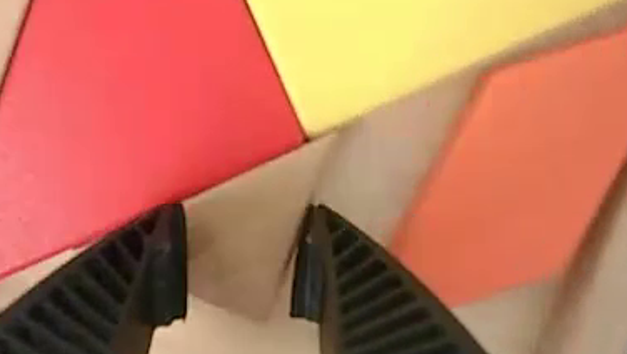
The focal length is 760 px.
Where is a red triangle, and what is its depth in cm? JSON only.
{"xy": [142, 94], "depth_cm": 12.6}
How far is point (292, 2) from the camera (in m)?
0.123
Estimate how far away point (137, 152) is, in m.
0.127
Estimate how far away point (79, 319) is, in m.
0.098
